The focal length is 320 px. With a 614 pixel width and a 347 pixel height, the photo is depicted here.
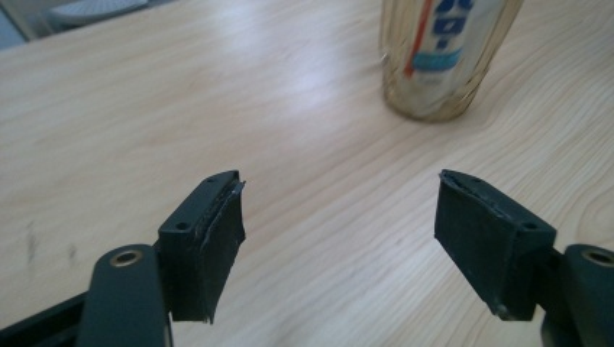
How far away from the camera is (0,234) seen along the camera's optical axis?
19.8 cm

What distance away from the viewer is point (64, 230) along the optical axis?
198 millimetres

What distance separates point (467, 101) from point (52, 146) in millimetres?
325

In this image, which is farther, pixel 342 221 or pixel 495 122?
pixel 495 122

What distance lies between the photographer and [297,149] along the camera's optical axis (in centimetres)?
23.4

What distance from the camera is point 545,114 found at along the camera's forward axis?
24.9 cm

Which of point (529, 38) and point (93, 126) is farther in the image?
point (529, 38)

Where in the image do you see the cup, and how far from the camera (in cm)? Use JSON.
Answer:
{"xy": [440, 58], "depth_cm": 20.7}

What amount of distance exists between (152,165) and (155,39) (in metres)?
0.191

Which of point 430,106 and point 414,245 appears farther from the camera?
point 430,106

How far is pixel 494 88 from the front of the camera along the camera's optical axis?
10.65 inches

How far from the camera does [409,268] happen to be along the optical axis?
0.573ft

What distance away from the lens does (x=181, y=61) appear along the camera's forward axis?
315mm

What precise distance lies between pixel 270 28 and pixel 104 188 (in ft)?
0.790

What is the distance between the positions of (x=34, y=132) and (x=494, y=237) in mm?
330

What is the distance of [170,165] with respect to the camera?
229 millimetres

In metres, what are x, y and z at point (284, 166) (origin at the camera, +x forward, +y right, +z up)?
(0.224, -0.016, 0.005)

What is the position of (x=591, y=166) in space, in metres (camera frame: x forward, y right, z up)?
(0.214, 0.195, 0.005)
